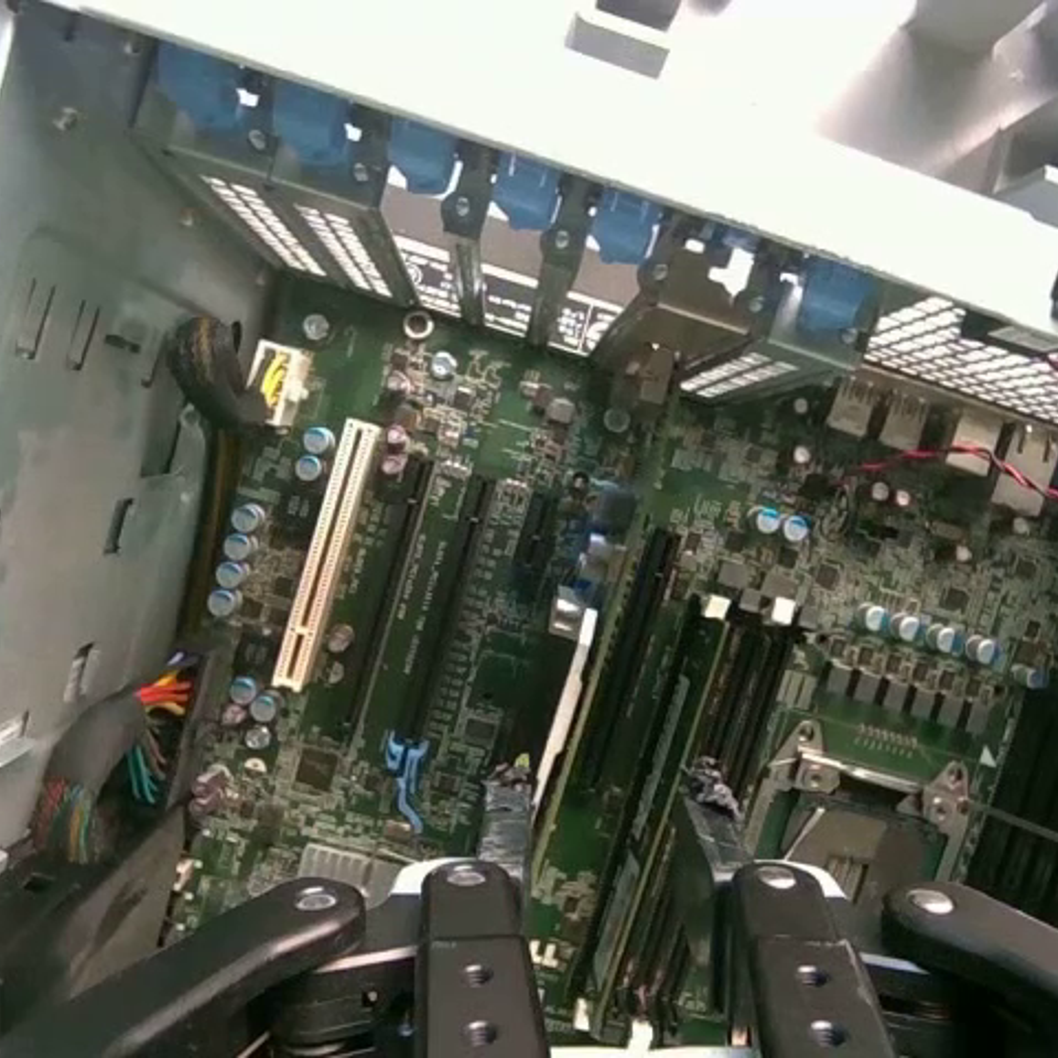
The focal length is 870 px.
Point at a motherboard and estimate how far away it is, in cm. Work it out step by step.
Position in the image: (503, 556)
Endpoints: (215, 621), (1004, 758)
Size in the image = sqrt((1004 - 215)^2 + (758 - 621)^2) = 801 px
Physical size: about 27.2 cm
Distance from the camera = focal length * physical size / size in the image = 870 * 27.2 / 801 = 29.5 cm
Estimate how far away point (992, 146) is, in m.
0.303
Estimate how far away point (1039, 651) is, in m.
0.300
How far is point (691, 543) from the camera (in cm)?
28.8
